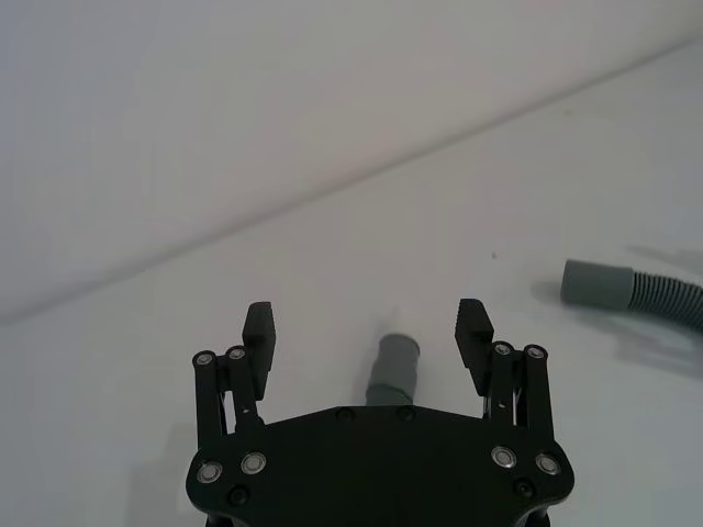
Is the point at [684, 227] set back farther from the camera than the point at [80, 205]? yes
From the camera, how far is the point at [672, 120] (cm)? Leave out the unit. 54.4
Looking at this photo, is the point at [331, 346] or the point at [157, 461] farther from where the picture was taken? point at [331, 346]
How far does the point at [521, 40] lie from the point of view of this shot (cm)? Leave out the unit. 45.2
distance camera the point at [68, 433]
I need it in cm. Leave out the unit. 23.0
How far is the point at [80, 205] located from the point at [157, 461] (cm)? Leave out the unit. 16.7
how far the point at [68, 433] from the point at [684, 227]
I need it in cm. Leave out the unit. 47.2
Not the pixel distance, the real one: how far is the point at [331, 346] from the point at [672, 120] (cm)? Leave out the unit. 55.4
